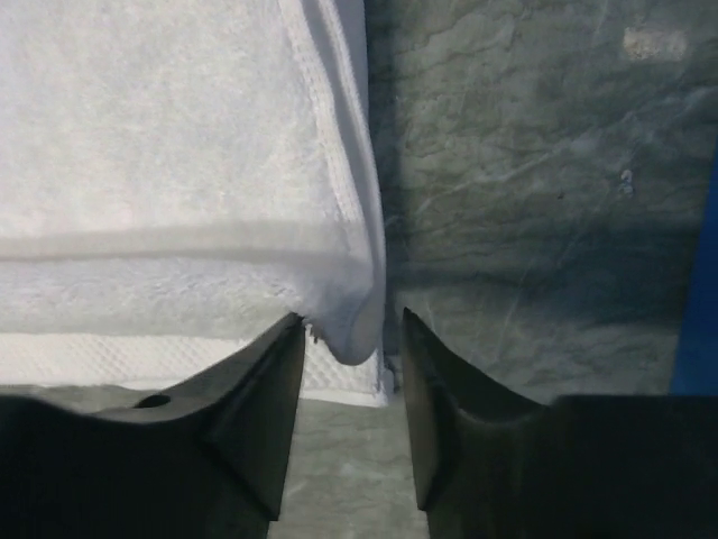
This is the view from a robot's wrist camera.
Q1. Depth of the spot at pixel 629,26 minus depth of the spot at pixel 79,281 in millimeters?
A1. around -69 millimeters

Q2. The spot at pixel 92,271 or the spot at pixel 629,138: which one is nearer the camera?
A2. the spot at pixel 629,138

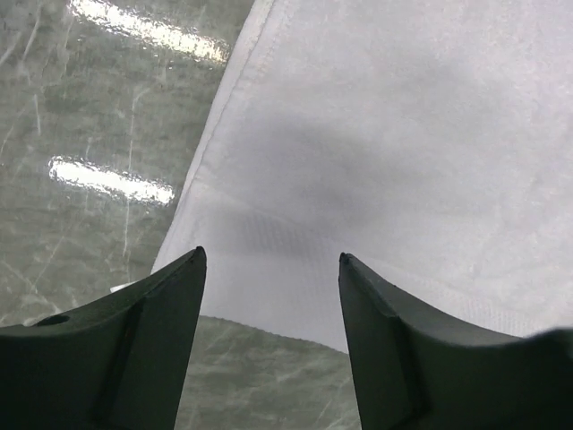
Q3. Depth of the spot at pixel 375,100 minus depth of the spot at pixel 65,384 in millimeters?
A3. around 152 millimeters

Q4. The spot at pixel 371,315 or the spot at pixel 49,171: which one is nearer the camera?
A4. the spot at pixel 371,315

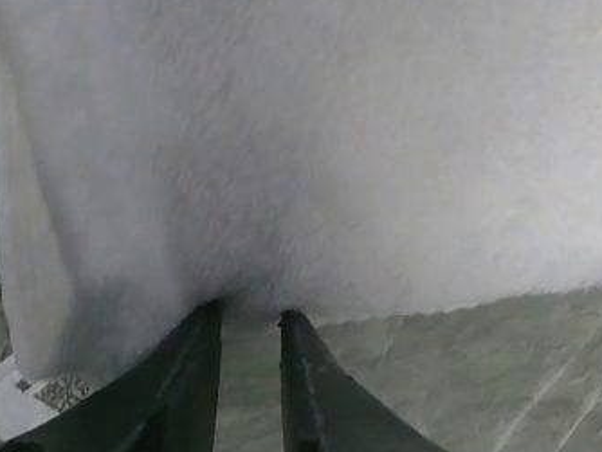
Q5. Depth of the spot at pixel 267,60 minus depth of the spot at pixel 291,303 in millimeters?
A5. around -29 millimeters

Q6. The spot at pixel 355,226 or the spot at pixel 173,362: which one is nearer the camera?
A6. the spot at pixel 173,362

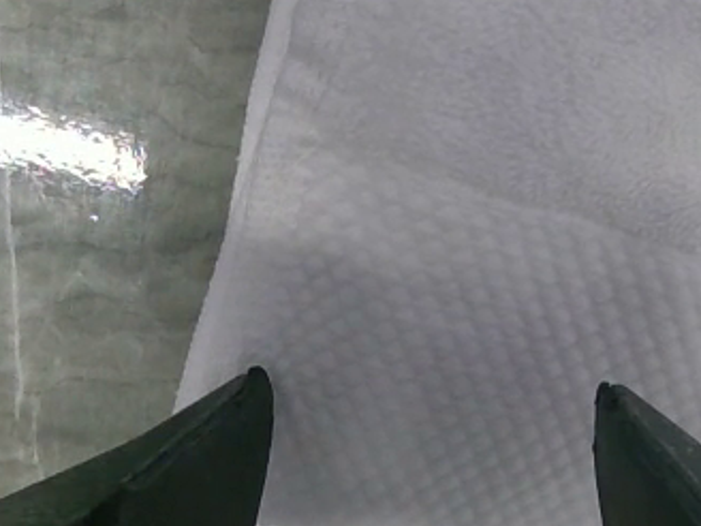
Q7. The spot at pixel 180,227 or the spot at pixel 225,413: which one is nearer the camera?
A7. the spot at pixel 225,413

